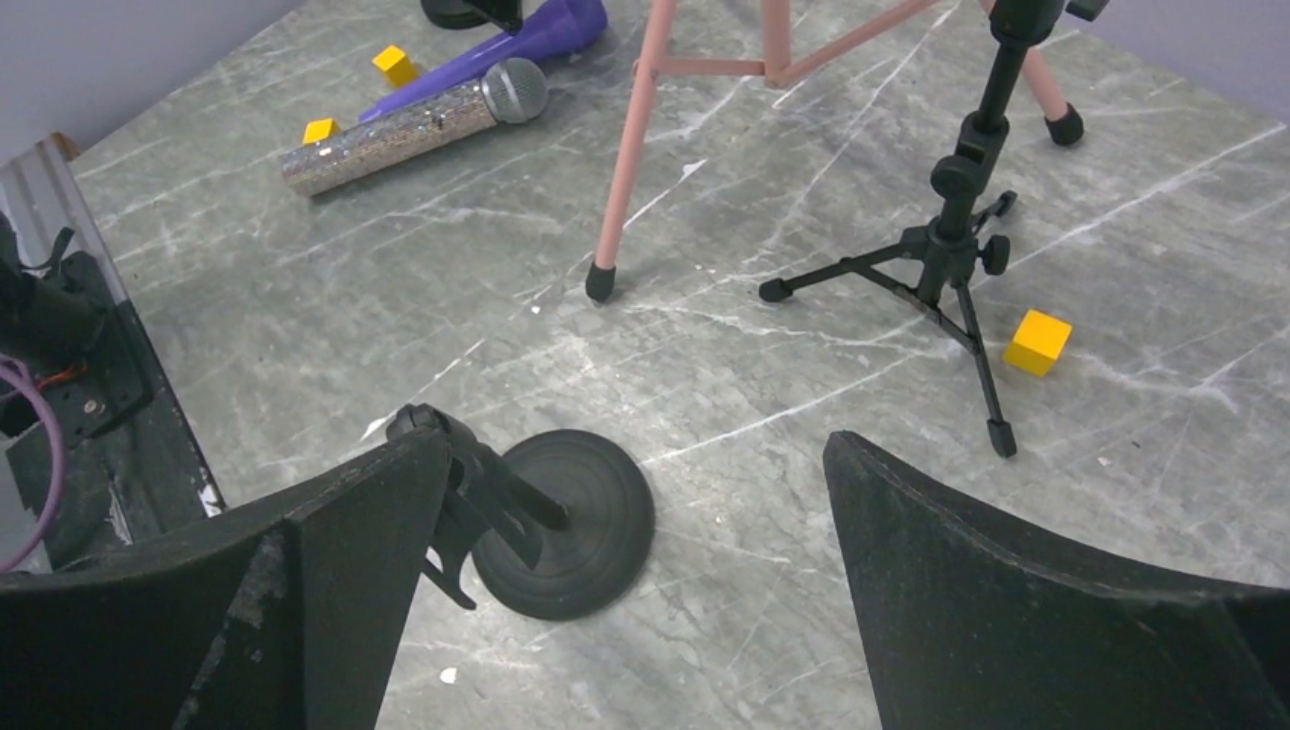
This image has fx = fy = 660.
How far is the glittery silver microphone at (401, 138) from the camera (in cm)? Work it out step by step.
True span ≈ 23.6 cm
Edge pixels: (289, 186), (545, 78)
Apparent span = √((545 − 289)² + (186 − 78)²) = 278 px
Depth = focal length × true span ÷ apparent span = 660 × 23.6 ÷ 278 = 56.0 cm
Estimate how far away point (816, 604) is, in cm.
36.4
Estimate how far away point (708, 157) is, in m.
0.513
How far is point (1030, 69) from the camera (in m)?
0.416
